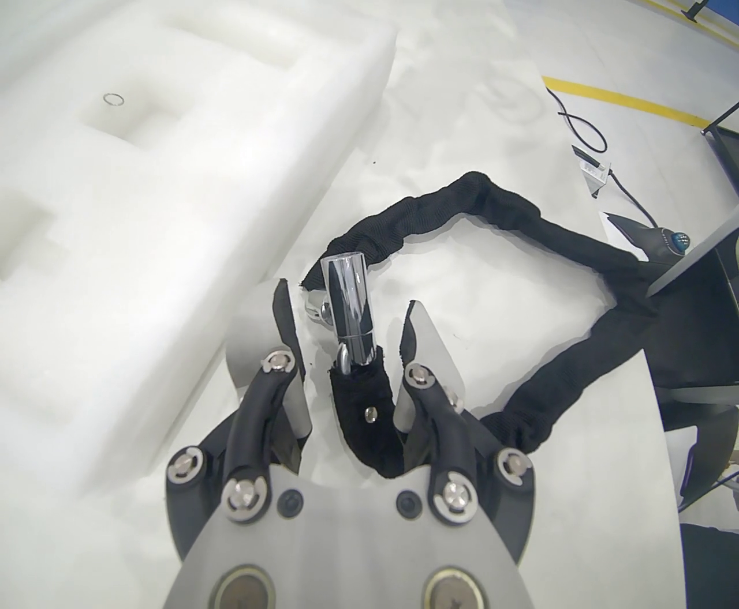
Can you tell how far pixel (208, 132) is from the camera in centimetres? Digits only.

14.3

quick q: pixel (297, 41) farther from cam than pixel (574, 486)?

yes

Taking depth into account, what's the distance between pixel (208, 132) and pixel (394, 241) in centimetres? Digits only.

11.9

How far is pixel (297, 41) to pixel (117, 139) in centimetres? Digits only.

13.3

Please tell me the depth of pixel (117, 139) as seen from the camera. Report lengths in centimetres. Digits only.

13.3

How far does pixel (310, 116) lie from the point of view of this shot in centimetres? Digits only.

14.8

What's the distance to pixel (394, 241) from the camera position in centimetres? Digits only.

16.7

